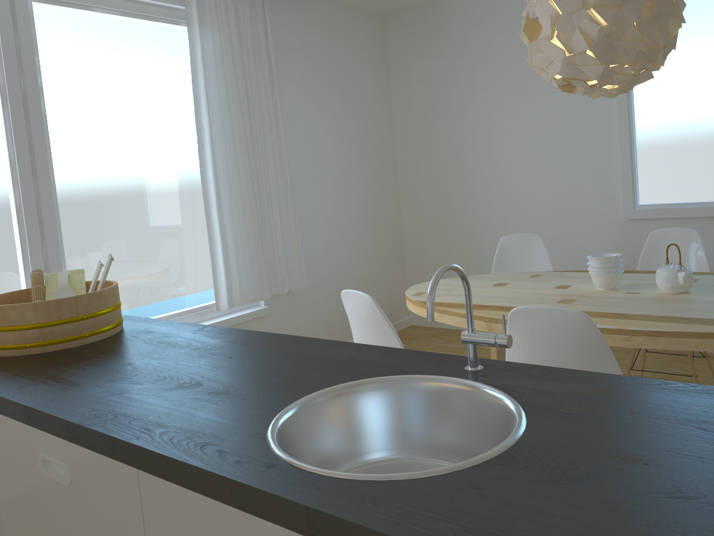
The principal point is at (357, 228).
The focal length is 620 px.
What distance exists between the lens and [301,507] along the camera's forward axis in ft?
2.44

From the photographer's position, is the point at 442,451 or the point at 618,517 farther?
the point at 442,451

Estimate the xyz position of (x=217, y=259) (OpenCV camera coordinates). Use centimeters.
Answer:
(-86, 19, 380)

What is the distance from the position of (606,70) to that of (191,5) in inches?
96.9

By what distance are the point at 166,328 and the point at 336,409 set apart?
0.86 metres

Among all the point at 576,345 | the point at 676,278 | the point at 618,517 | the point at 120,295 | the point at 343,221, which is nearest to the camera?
the point at 618,517

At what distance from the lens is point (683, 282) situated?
8.47 feet

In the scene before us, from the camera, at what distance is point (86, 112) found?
131 inches

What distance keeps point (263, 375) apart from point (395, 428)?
0.29 meters

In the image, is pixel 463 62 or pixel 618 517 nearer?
pixel 618 517

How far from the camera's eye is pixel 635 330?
7.07ft

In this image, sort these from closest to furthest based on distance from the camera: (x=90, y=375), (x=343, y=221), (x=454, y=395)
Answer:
(x=454, y=395) < (x=90, y=375) < (x=343, y=221)

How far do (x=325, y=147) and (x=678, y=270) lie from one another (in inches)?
108

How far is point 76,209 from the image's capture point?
327 cm

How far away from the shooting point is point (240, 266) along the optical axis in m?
3.88

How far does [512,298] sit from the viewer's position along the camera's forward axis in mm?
2842

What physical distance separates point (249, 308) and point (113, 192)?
119 cm

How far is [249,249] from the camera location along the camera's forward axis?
3943 mm

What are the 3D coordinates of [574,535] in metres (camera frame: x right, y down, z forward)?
(0.22, 0.31, 0.63)

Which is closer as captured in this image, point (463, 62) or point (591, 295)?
point (591, 295)

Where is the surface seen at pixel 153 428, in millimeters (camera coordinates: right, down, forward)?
(-339, 333, 1029)

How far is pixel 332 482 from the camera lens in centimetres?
79

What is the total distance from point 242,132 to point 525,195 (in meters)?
2.20
